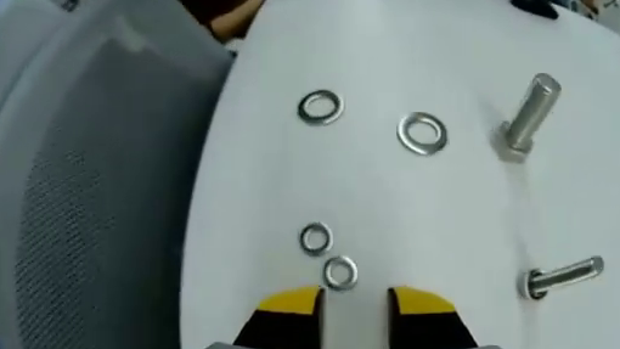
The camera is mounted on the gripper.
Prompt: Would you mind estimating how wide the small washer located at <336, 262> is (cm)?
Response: 1.9 cm

